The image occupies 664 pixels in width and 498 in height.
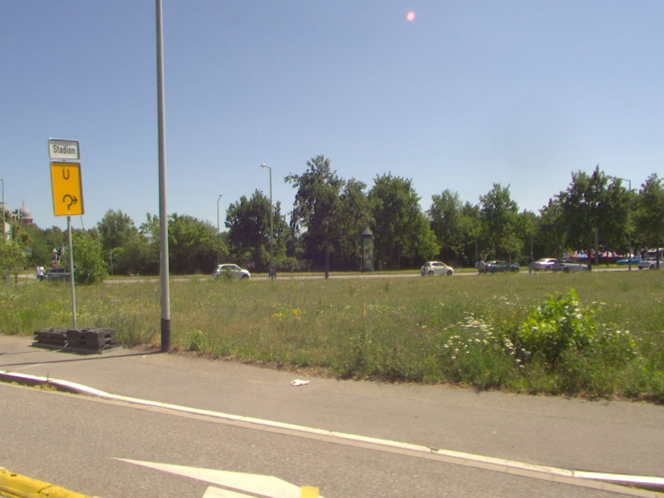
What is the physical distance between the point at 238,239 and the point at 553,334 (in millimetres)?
67176

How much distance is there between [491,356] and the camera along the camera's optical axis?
22.7ft

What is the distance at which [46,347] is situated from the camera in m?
9.20

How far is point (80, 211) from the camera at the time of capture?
9328 millimetres

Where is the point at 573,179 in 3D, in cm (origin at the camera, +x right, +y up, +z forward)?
(2551, 705, 6084)

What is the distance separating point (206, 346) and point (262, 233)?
64007 mm

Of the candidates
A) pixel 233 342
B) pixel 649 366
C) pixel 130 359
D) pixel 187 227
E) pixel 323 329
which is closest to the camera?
pixel 649 366

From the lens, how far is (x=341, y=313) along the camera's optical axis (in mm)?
15453

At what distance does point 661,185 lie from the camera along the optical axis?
64.1 metres

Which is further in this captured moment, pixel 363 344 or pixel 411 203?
pixel 411 203

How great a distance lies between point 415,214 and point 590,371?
235 ft

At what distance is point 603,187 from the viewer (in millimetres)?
58061

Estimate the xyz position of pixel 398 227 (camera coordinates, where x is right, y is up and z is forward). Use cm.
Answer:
(918, 294, 7879)

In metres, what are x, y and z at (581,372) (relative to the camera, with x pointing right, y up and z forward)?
(2.78, -1.33, 6.34)

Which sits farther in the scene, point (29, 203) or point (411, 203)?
point (411, 203)

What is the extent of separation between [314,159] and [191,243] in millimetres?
27451

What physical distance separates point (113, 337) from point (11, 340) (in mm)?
2613

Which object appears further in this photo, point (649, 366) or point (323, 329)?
point (323, 329)

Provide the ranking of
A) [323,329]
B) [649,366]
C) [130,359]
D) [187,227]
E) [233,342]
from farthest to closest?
[187,227] > [323,329] > [233,342] > [130,359] > [649,366]

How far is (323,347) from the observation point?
873 cm

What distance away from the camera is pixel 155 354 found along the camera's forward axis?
337 inches

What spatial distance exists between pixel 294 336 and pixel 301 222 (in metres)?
39.3

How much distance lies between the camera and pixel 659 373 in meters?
6.55
